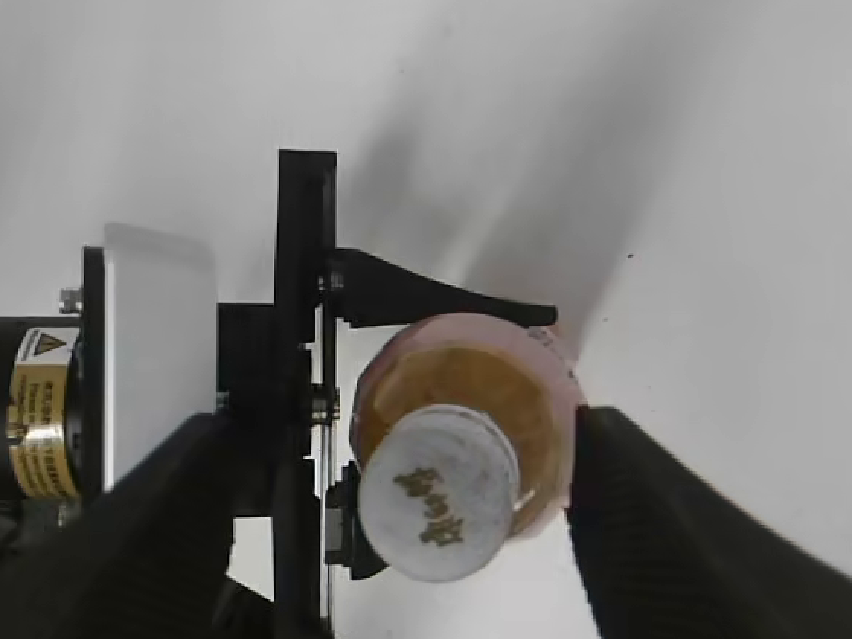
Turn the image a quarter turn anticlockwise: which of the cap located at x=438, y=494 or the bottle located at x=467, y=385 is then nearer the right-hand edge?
The cap.
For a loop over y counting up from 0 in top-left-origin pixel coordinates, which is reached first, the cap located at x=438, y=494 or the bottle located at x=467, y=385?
The bottle.
